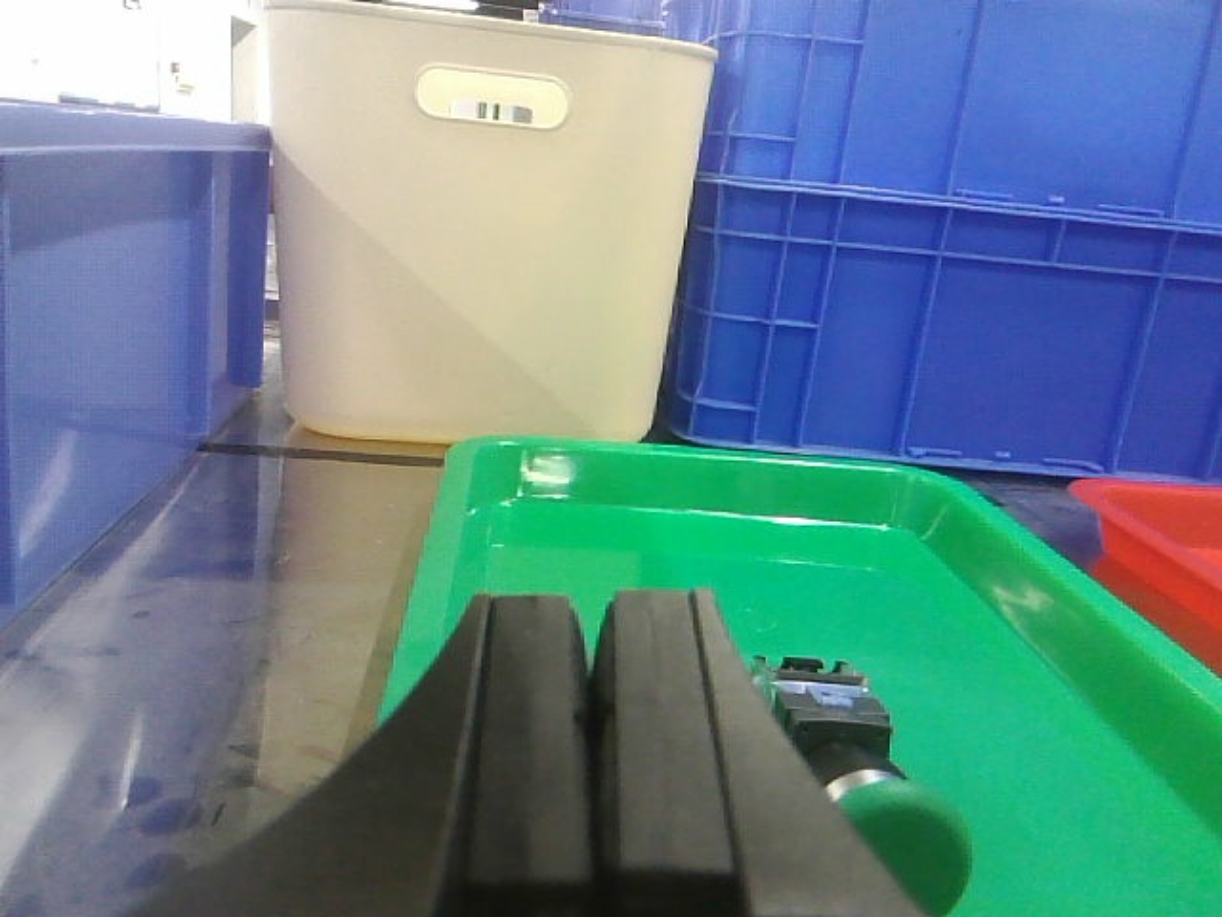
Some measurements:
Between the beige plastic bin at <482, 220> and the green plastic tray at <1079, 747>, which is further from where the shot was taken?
the beige plastic bin

